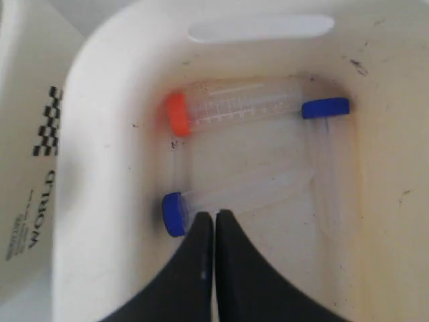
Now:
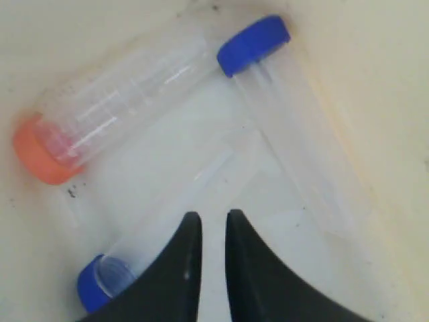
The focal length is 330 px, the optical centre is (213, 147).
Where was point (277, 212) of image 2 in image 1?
[297, 211]
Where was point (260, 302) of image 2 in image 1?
on the gripper
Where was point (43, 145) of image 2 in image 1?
[189, 111]
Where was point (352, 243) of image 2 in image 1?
[335, 249]
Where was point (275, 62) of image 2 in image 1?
[336, 122]
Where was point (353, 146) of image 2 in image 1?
[360, 190]
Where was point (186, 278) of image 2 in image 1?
on the gripper
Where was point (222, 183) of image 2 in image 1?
[272, 179]
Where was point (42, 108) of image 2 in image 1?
[191, 90]
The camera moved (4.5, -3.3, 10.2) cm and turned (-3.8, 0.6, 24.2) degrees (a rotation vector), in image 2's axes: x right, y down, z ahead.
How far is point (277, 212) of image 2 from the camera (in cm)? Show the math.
In image 1: (297, 211)
Lens distortion: small
Corrected for the turn = (297, 211) rotated by (3.8, -0.6, -24.2) degrees = (307, 150)
Parallax in y = 150 - 212 = -62 px
Pixels from centre = 150 - 147 = 3 px
Depth = (focal length * move down - pixels from centre * move ahead) / parallax = (330 * (-3.3) - 3 * 10.2) / (-62) = (-1089 - 30.6) / (-62) = -1119.6 / (-62) = 18.1 cm
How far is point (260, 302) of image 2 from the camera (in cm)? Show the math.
In image 1: it moves with the camera, so can't triangulate
Estimated depth ≈ 6.5 cm
